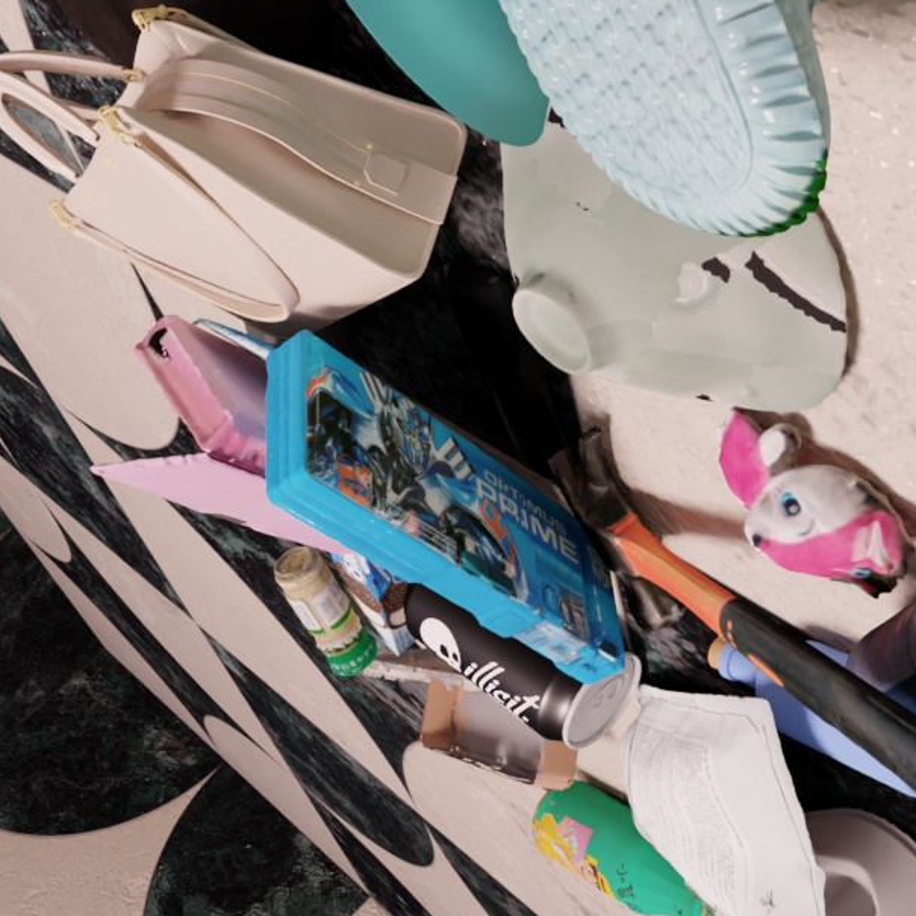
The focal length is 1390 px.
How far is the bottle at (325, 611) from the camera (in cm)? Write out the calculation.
Opposite edges: (287, 550), (364, 671)
True span ~ 10.9 cm
Span in the image = sqrt((364 - 287)**2 + (671 - 550)**2) = 143 px
Distance = focal length * true span / span in the image = 1390 * 10.9 / 143 = 106.0 cm
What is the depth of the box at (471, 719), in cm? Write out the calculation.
Opposite edges: (372, 662), (563, 789)
True span ~ 17.6 cm
Span in the image = sqrt((563 - 372)**2 + (789 - 662)**2) = 229 px
Distance = focal length * true span / span in the image = 1390 * 17.6 / 229 = 106.8 cm
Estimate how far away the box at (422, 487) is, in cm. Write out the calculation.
Opposite edges: (266, 402), (624, 637)
True span ~ 22.3 cm
Span in the image = sqrt((624 - 266)**2 + (637 - 402)**2) = 428 px
Distance = focal length * true span / span in the image = 1390 * 22.3 / 428 = 72.4 cm
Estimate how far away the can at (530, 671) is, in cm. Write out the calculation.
Opposite edges: (402, 605), (637, 686)
True span ~ 15.9 cm
Span in the image = sqrt((637 - 402)**2 + (686 - 605)**2) = 249 px
Distance = focal length * true span / span in the image = 1390 * 15.9 / 249 = 88.8 cm
